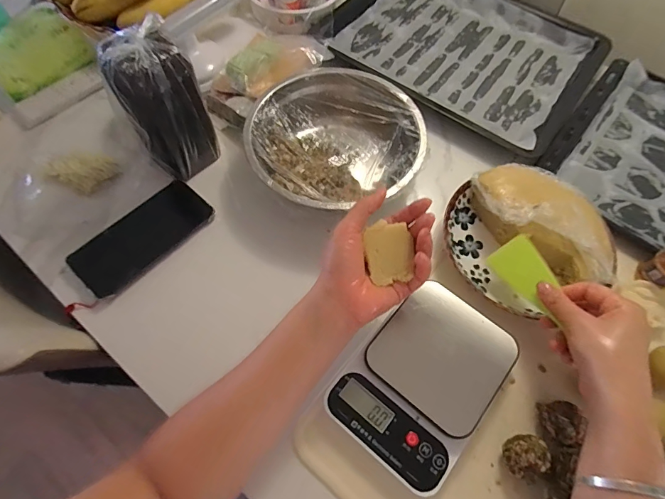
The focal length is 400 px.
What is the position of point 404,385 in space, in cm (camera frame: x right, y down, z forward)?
(7.0, 13.3, 38.6)

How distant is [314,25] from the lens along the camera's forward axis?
60.7cm

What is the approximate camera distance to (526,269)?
0.428 meters

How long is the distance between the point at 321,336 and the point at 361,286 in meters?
0.055

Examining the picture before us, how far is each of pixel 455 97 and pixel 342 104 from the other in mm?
200

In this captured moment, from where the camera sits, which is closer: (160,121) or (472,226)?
(160,121)

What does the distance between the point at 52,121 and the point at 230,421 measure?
48.6 cm

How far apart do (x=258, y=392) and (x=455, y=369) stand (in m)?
0.190

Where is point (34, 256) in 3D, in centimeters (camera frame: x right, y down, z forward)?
(-35.1, 0.8, 46.6)

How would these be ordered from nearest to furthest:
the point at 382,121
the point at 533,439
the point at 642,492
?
the point at 642,492 → the point at 533,439 → the point at 382,121

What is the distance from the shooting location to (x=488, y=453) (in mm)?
381

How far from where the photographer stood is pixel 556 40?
0.638 m

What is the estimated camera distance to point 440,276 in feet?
1.537

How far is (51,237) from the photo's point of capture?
0.472m

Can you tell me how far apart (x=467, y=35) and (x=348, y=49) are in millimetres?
199

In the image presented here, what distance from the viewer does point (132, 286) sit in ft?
1.467

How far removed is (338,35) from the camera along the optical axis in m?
0.618

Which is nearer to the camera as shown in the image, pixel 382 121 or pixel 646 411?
pixel 646 411

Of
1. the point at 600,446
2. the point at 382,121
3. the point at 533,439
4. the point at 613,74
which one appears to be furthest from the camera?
the point at 613,74

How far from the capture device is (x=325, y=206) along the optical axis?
16.91 inches

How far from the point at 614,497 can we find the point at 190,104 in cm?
50.6

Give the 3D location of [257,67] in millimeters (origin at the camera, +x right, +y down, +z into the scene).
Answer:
(-99, -239, 521)

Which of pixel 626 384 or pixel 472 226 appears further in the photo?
pixel 472 226
